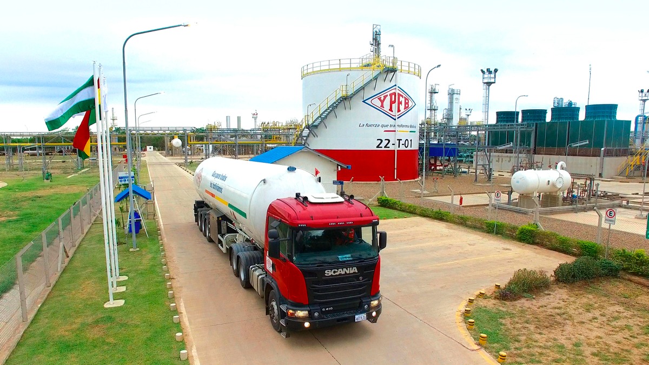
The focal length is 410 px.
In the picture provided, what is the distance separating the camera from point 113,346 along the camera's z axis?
27.8ft

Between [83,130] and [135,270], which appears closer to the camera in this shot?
[83,130]

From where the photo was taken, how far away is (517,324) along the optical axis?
9852 millimetres

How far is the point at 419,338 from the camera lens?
9203mm

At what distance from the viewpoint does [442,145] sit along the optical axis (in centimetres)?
5047

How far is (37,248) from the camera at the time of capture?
1142 cm

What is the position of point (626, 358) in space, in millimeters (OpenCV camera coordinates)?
(6085, 3541, 8305)

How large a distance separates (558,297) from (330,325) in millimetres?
7192

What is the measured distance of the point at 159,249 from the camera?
1614cm

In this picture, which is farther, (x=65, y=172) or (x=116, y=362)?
(x=65, y=172)

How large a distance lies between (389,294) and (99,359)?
7352 millimetres

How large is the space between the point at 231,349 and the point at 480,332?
558 cm

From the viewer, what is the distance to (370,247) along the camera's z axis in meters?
8.95

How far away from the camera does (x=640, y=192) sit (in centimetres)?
3541

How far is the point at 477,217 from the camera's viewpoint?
73.2ft

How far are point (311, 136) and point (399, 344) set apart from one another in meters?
30.0

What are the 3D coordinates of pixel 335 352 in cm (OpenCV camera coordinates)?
(22, 352, 854)

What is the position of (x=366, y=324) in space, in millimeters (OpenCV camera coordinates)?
(1012, 3391, 9828)

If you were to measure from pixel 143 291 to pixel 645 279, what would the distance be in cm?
1527

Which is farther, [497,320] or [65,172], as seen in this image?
[65,172]

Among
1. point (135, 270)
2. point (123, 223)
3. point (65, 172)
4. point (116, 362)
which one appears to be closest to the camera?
point (116, 362)

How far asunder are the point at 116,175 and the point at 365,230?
113ft

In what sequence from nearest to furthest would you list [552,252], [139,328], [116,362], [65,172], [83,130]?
[116,362]
[139,328]
[83,130]
[552,252]
[65,172]
